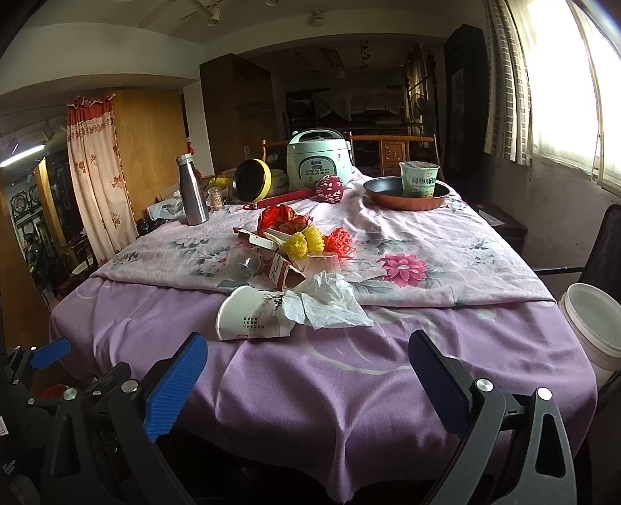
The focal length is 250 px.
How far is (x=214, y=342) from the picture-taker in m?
0.255

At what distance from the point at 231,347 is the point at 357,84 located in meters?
5.742

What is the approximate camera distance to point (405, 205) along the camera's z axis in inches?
23.46

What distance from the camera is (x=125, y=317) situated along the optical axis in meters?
0.301

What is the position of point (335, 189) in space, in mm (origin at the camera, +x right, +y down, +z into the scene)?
(70, -178, 685)

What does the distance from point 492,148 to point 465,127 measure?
2.081 feet

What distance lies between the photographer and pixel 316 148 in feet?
2.371

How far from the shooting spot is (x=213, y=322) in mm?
291

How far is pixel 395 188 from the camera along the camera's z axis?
773 mm

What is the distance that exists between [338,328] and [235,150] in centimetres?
268.9

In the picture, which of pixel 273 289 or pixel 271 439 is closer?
pixel 271 439

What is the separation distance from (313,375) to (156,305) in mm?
278

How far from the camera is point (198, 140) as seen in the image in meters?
2.508

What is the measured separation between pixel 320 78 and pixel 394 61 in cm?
164.5

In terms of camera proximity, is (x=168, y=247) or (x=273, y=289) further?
(x=168, y=247)

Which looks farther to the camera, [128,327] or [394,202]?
[394,202]

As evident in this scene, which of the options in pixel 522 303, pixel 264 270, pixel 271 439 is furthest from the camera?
pixel 264 270

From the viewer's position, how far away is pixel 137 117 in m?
1.677

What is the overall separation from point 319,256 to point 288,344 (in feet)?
0.480

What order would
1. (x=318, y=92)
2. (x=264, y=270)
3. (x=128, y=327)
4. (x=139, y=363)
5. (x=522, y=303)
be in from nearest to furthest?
(x=139, y=363) → (x=522, y=303) → (x=128, y=327) → (x=264, y=270) → (x=318, y=92)

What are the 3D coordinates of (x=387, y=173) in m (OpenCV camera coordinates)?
(0.470, -0.484, 1.413)

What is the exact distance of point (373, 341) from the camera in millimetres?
243

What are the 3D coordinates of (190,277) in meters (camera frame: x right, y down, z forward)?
(-0.203, 0.041, 0.385)
